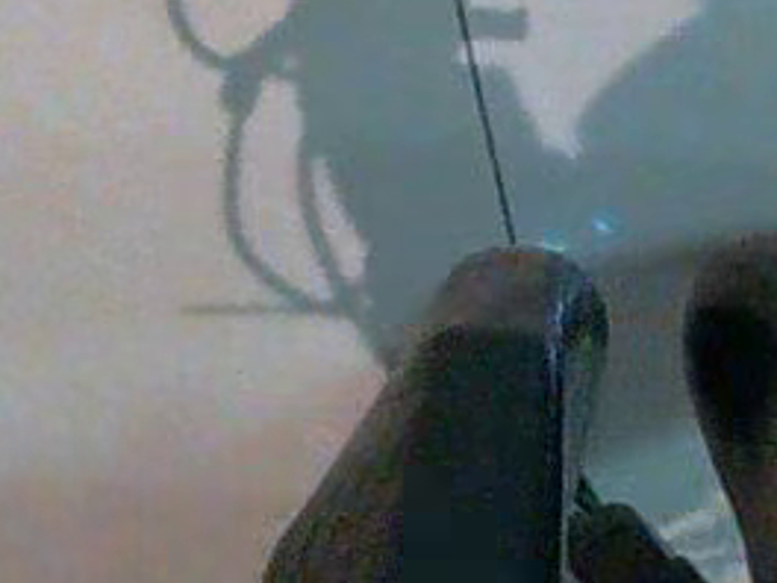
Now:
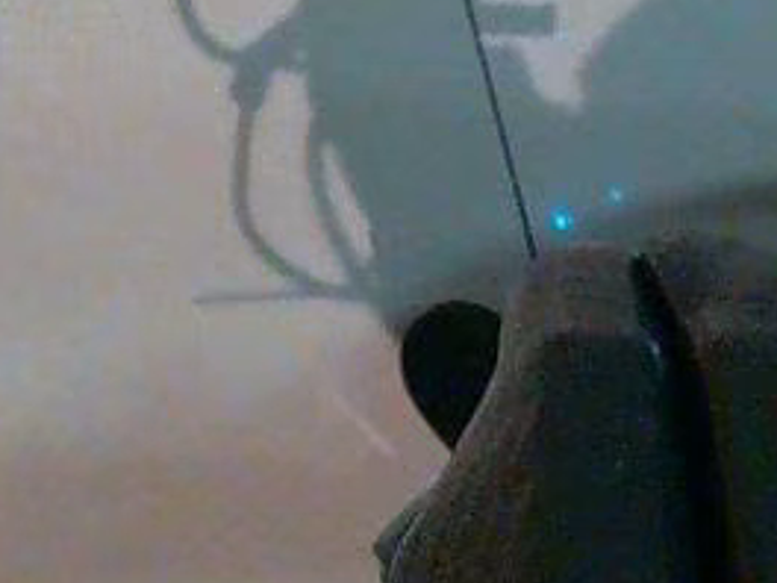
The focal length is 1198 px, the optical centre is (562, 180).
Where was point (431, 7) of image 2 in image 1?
[430, 49]
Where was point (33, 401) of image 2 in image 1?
[19, 426]
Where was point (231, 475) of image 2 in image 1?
[213, 505]
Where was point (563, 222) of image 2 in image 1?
hidden
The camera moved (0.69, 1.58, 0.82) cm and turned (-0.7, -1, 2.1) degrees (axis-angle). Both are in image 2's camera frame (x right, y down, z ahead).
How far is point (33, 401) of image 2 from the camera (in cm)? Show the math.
Match in image 1: (19, 426)
Lens distortion: small
Without the rotation = (19, 426) rotated by (0.7, 1, -2.1) degrees = (54, 428)
Shift in y = 428 − 401 = 27 px
Pixels from centre = 428 − 180 = 248 px
Depth = (focal length × move down − pixels from centre × move ahead) / shift = (1198 × 1.58 − 248 × 0.82) / 27 = (1892.84 − 203.36) / 27 = 1689.48 / 27 = 62.6 cm
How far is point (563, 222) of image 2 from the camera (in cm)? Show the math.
Match in image 1: hidden, so can't triangulate
Estimated depth ≈ 63.2 cm
